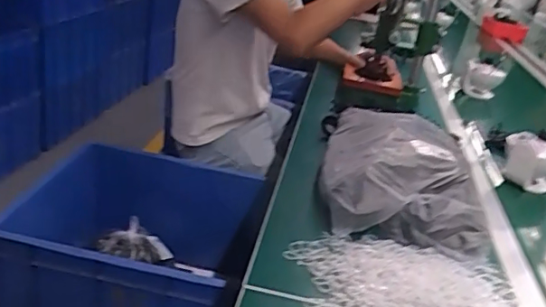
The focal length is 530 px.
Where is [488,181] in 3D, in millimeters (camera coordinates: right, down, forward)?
(425, 54, 1041)

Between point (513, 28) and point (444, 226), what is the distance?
6.949 ft

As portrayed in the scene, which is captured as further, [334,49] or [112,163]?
[334,49]

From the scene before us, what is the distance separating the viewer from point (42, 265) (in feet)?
3.002

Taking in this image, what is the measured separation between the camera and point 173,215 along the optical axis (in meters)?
1.272

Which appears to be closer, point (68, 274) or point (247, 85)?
point (68, 274)

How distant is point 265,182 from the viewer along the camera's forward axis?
1274 millimetres

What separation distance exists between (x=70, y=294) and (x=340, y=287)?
52.1 cm

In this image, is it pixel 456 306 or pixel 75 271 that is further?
pixel 75 271

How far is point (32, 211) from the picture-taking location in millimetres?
1124

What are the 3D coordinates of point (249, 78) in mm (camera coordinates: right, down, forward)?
(-67, -210, 1468)

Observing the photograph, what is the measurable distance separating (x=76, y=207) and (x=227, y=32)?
1.829 ft

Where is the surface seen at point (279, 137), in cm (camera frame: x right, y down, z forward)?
(2.0, -4.6, 155.1)

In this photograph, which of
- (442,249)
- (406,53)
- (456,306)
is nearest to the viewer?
(456,306)

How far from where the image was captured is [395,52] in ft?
5.709

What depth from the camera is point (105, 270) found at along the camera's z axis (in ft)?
2.969

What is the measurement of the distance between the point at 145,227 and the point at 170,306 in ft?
1.271

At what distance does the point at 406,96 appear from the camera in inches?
53.27

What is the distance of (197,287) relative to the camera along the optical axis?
897 mm

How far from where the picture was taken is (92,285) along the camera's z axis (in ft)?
3.015

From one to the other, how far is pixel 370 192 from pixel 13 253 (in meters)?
0.617

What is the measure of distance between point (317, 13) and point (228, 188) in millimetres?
458

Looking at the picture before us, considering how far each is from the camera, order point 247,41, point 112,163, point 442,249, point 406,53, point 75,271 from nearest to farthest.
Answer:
point 442,249, point 75,271, point 112,163, point 247,41, point 406,53
